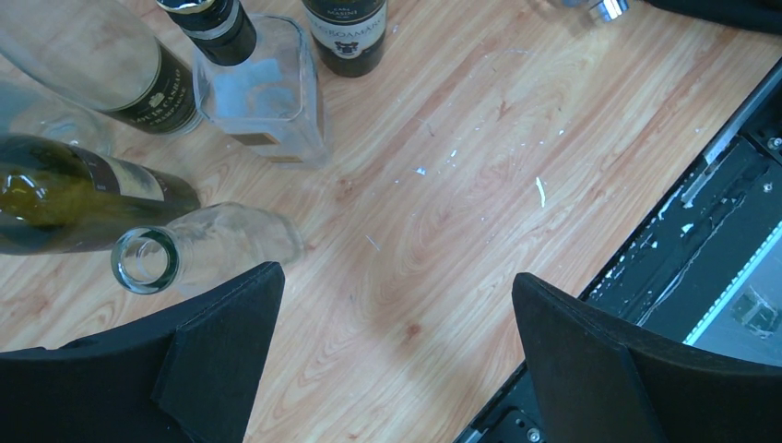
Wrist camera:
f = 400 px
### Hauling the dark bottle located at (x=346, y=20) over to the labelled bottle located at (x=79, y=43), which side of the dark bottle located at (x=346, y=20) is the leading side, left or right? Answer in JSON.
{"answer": "left"}

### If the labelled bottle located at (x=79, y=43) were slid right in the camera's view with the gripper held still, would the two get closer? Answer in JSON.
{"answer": "yes"}

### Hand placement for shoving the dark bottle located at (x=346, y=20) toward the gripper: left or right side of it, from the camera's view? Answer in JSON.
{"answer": "left"}

